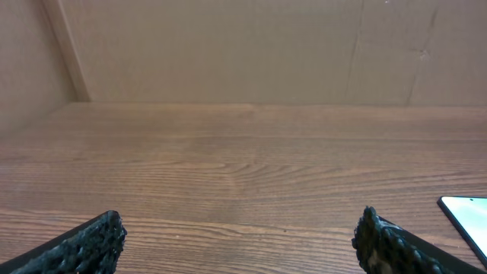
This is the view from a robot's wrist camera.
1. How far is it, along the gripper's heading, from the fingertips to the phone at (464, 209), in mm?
Around 162 millimetres
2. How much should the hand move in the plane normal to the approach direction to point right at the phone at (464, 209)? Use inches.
Right by 10.7 inches, down by 5.5 inches
